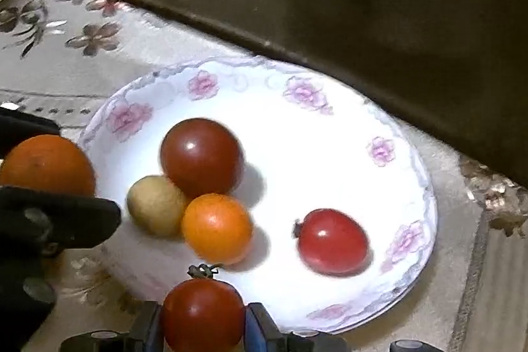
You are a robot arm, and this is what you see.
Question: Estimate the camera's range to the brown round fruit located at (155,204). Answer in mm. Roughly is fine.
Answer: 213 mm

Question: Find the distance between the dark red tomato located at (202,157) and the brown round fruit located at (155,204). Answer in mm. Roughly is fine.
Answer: 30 mm

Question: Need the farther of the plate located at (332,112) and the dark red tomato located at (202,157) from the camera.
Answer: the plate

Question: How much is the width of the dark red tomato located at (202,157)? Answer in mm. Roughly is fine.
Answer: 39 mm

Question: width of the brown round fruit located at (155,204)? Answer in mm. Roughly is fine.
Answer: 28 mm

